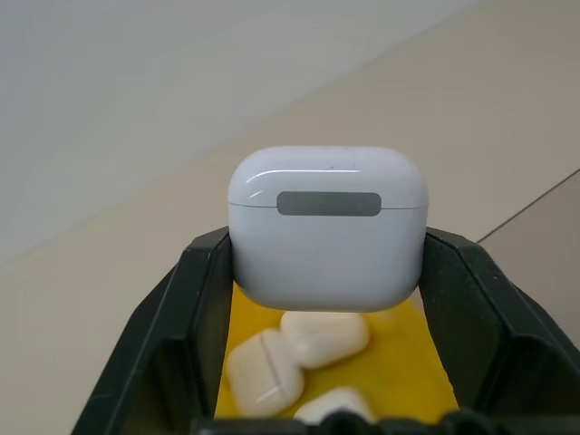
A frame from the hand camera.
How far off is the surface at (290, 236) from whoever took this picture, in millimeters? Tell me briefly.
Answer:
The estimated depth of the surface at (290, 236) from the camera is 85 millimeters.
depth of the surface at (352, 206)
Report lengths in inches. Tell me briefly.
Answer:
From the lens, the surface at (352, 206) is about 3.3 inches away.
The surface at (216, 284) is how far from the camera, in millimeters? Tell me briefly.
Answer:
Measured from the camera, the surface at (216, 284) is 76 millimeters away.
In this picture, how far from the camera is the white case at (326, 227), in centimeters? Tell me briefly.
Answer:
The white case at (326, 227) sits 8.4 centimeters from the camera.
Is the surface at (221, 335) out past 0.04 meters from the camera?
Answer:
Yep.
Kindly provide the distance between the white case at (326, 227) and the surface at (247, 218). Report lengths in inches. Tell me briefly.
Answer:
The distance of the white case at (326, 227) from the surface at (247, 218) is about 0.7 inches.
